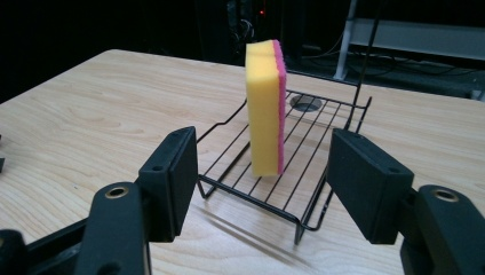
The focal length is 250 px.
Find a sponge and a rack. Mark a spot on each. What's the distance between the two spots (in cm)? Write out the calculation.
Sponge: at (264, 64), depth ≈ 19.2 cm
Rack: at (295, 193), depth ≈ 27.1 cm
Offset in the image plane ≈ 12.4 cm
Depth offset = 27.1 - 19.2 = 7.9 cm
Straight-line distance = √(offset in the image plane² + depth offset²) = √(12.4² + 7.9²) = 14.7 cm
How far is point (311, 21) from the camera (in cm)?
179.4
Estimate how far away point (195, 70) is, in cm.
51.9
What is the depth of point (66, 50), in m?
1.017
